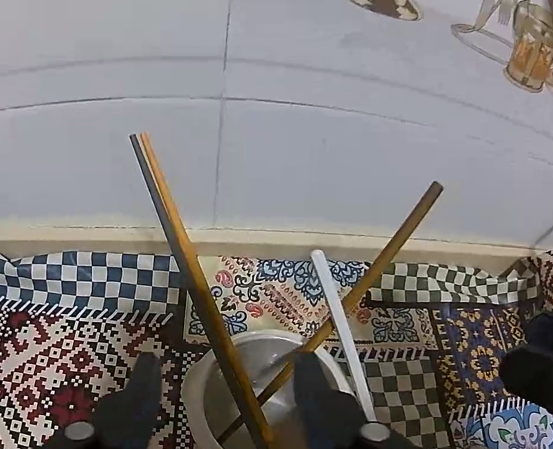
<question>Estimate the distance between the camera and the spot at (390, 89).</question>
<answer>9.8 inches from the camera.</answer>
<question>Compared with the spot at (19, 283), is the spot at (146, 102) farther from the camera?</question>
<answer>No</answer>
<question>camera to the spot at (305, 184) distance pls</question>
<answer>It's 12.1 inches away.</answer>
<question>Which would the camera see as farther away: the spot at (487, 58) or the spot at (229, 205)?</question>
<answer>The spot at (229, 205) is farther.</answer>
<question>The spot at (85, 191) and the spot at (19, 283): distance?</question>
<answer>The distance is about 4.5 inches.</answer>
